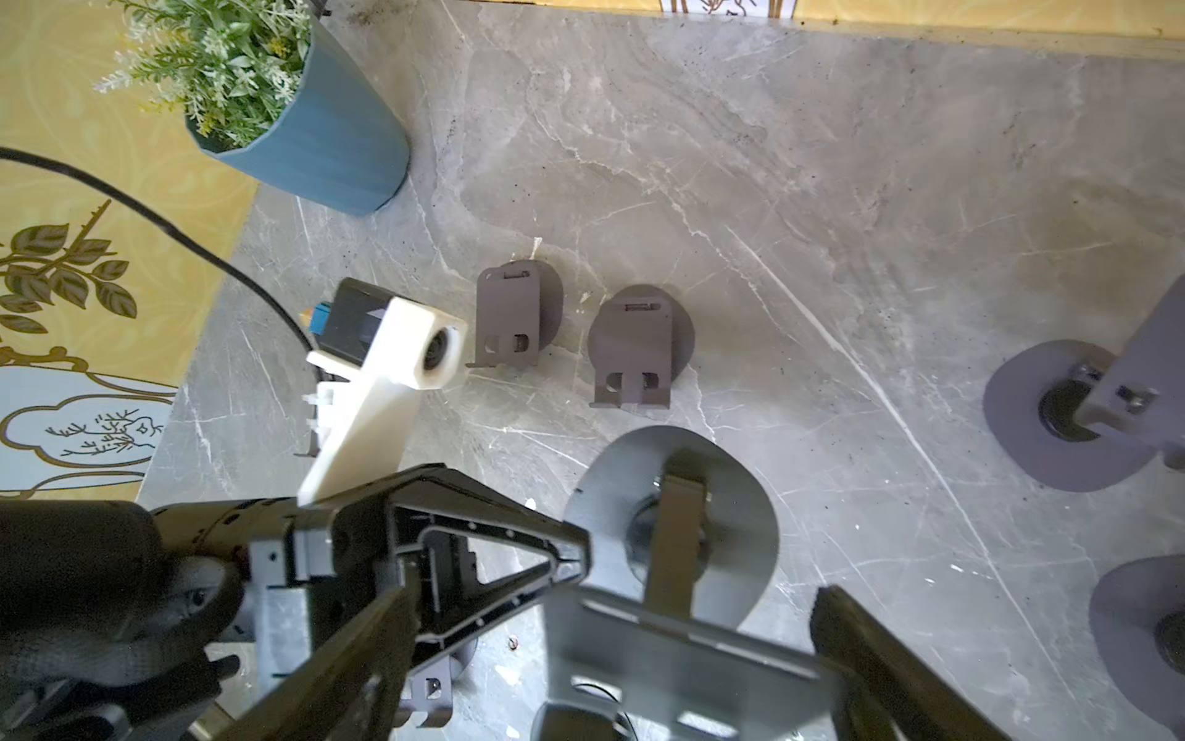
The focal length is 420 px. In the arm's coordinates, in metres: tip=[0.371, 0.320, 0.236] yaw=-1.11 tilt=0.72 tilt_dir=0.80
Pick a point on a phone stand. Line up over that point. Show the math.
Phone stand: pixel (674, 501)
Where the gripper would land: (691, 513)
Gap right in the image ~ 0.009 m (measured in the arm's xy plane; from this camera angle, the point appears left of the landing spot)
Gap up in the image ~ 0.019 m
Image right, in the arm's axes = (cos(yaw), sin(yaw)) = (cos(-1.11), sin(-1.11)) = (0.445, -0.896)
Image up, in the arm's axes = (-sin(yaw), cos(yaw)) = (0.896, 0.445)
Move = gap right * image right + gap up * image up = 0.009 * (0.445, -0.896) + 0.019 * (0.896, 0.445) = (0.021, 0.000) m
Target = tip + move = (0.371, 0.320) + (0.021, 0.000) = (0.392, 0.320) m
Length of the move = sqrt(0.021**2 + 0.000**2) = 0.021 m
Lined up before moving (within 0.02 m)? 0.021 >= 0.02, so no
